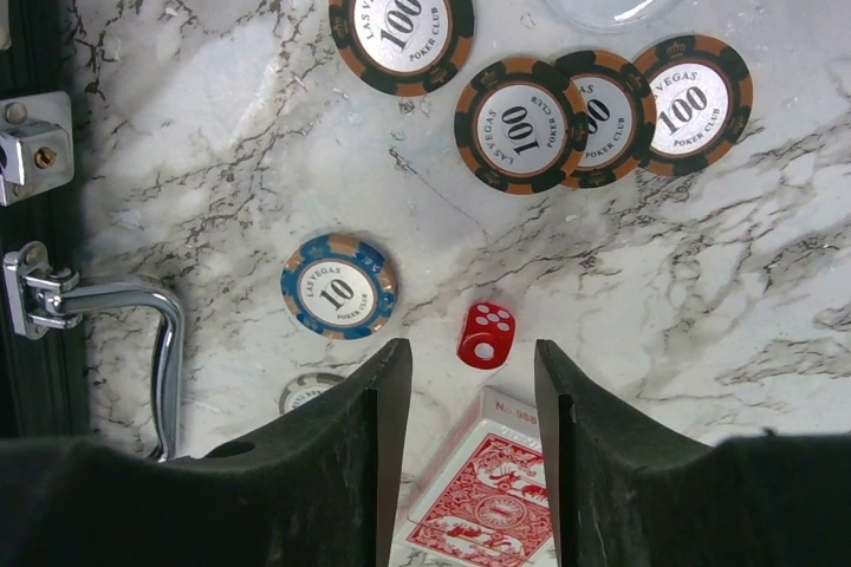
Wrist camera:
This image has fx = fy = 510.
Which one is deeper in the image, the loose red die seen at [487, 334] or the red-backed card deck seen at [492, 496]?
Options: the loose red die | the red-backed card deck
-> the red-backed card deck
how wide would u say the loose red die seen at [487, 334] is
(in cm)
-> 1.8 cm.
